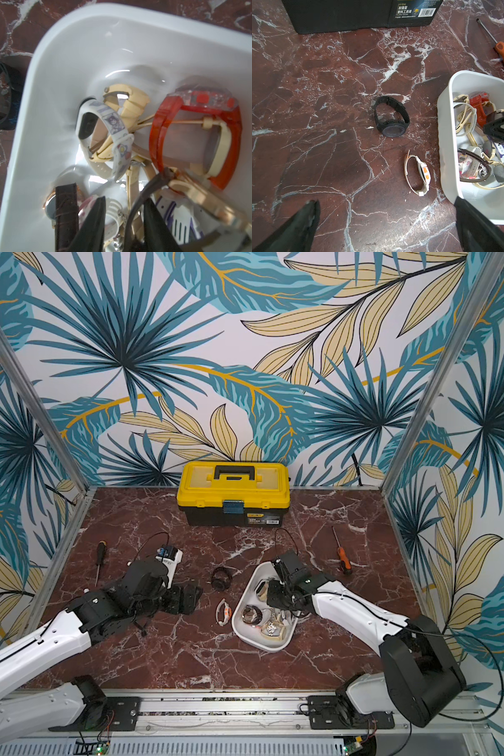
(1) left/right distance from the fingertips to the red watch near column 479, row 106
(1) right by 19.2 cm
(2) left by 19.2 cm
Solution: (1) right by 19.2 cm
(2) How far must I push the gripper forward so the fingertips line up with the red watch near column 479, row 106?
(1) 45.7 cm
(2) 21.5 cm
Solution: (2) 21.5 cm
